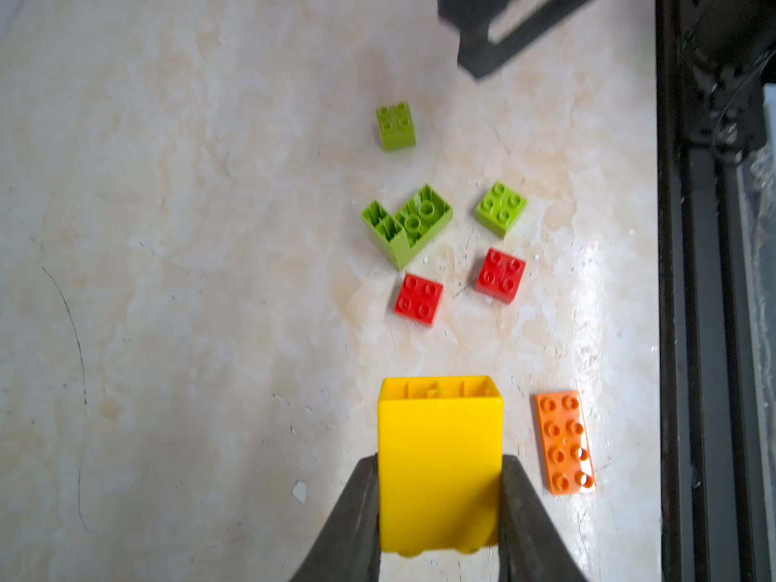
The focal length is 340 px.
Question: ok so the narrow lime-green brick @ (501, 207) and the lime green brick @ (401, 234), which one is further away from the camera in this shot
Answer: narrow lime-green brick

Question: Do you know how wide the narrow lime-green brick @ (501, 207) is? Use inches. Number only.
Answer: 1.3

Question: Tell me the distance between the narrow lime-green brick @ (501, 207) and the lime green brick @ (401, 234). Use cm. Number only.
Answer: 9.4

